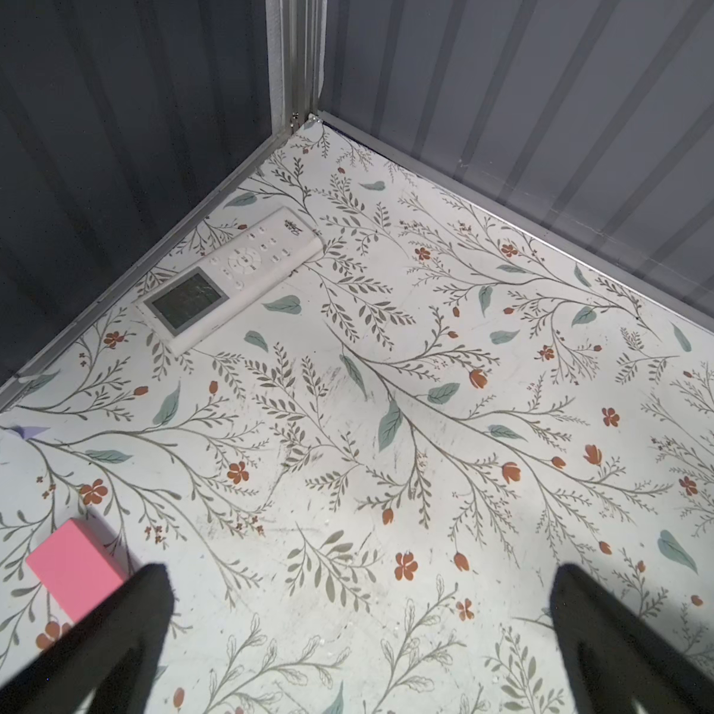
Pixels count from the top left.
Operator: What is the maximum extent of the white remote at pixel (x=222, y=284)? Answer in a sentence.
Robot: At full length, the white remote at pixel (x=222, y=284) measures close to 15.3 centimetres.
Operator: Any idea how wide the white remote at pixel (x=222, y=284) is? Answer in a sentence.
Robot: The white remote at pixel (x=222, y=284) has a width of 5.2 centimetres.
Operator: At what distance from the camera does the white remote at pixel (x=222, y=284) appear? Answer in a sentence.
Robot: The distance from the camera to the white remote at pixel (x=222, y=284) is 32.0 centimetres.
